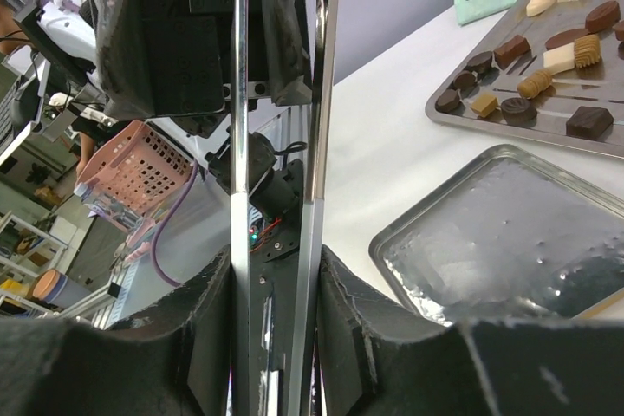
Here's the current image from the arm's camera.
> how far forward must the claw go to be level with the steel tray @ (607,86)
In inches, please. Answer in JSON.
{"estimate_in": 9.4}
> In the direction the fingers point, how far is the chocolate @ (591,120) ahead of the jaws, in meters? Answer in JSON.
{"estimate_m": 0.192}
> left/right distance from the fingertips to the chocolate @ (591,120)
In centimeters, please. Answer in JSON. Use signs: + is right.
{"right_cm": 28.2}
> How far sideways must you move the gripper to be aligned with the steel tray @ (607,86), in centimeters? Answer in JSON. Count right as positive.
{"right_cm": 31.9}
